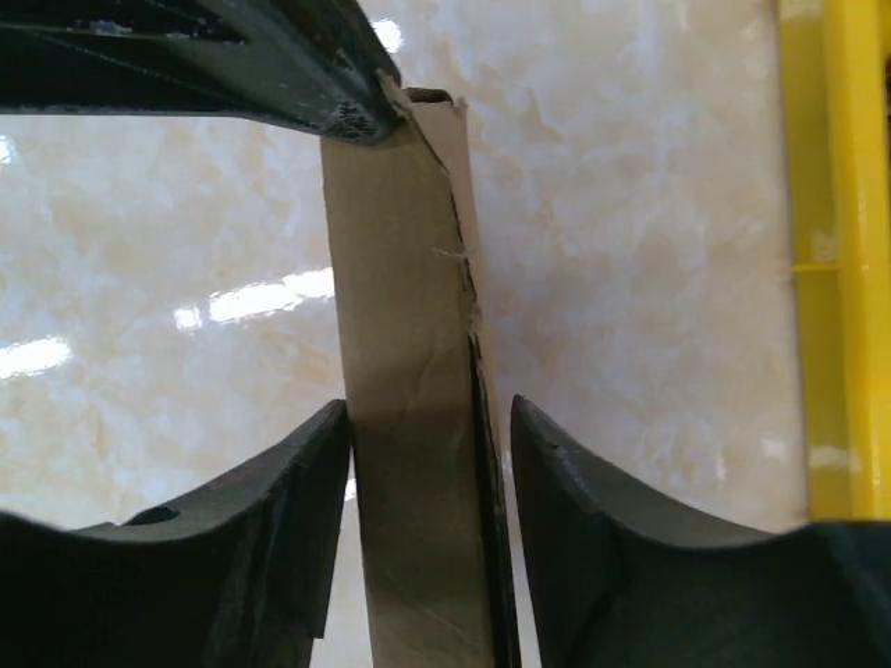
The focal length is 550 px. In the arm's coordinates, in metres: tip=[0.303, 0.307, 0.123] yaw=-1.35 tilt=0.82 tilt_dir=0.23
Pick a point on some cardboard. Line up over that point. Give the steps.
Cardboard: pixel (397, 195)
Spot straight below the gripper: (431, 412)
Offset right in the image ≈ -0.007 m
Offset up in the image ≈ 0.053 m
Image right, in the arm's axes = (cos(yaw), sin(yaw)) = (cos(-1.35), sin(-1.35)) = (0.219, -0.976)
Image up, in the arm's axes = (-sin(yaw), cos(yaw)) = (0.976, 0.219)
Move = offset right · image right + offset up · image up = -0.007 · (0.219, -0.976) + 0.053 · (0.976, 0.219) = (0.050, 0.018) m
Goal = tip + move = (0.303, 0.307) + (0.050, 0.018) = (0.353, 0.325) m
Distance to move = √(0.050² + 0.018²) = 0.053 m
Already lined up (within 0.02 m)? 0.053 ≥ 0.02, so no
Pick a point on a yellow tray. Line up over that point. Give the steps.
Yellow tray: pixel (833, 41)
Spot straight below the gripper: (431, 412)
Offset right in the image ≈ 0.137 m
Offset up in the image ≈ 0.121 m
Image right, in the arm's axes = (cos(yaw), sin(yaw)) = (cos(-1.35), sin(-1.35)) = (0.219, -0.976)
Image up, in the arm's axes = (-sin(yaw), cos(yaw)) = (0.976, 0.219)
Move = offset right · image right + offset up · image up = 0.137 · (0.219, -0.976) + 0.121 · (0.976, 0.219) = (0.148, -0.107) m
Goal = tip + move = (0.303, 0.307) + (0.148, -0.107) = (0.451, 0.200) m
Distance to move = √(0.148² + (-0.107)²) = 0.183 m
Already lined up (within 0.02 m)? 0.183 ≥ 0.02, so no
